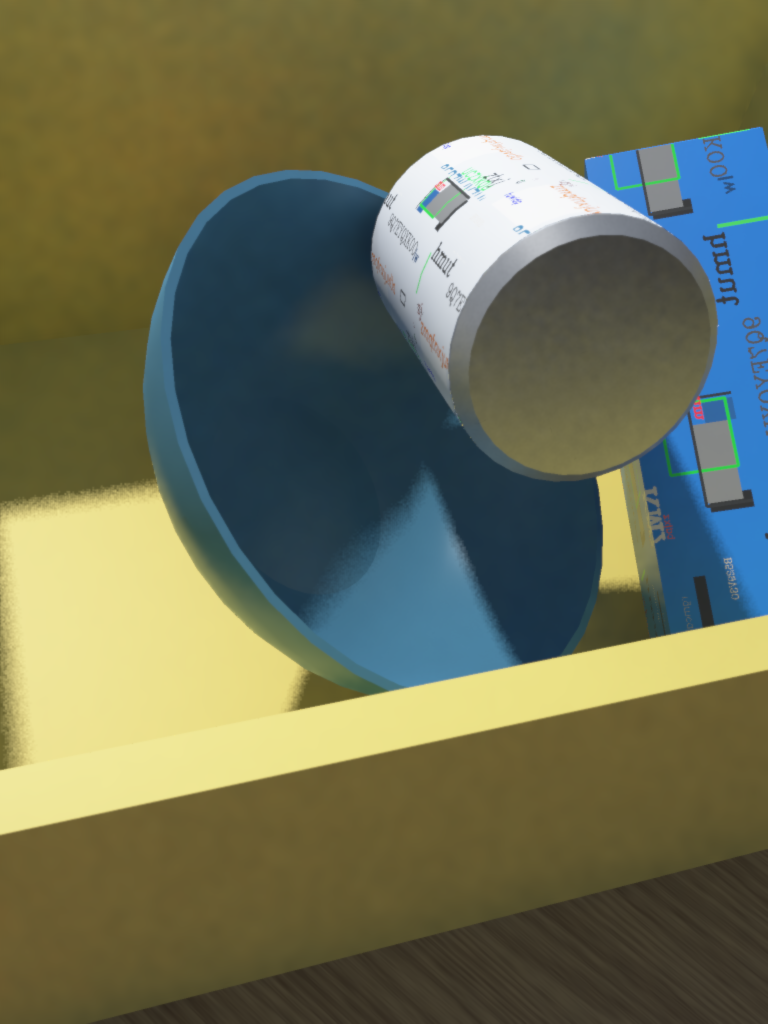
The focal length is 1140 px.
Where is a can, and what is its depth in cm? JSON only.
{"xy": [543, 307], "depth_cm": 28.6}
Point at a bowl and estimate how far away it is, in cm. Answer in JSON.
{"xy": [345, 458], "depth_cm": 40.5}
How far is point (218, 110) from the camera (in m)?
0.436
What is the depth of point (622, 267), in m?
0.285
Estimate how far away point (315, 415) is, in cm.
40.3
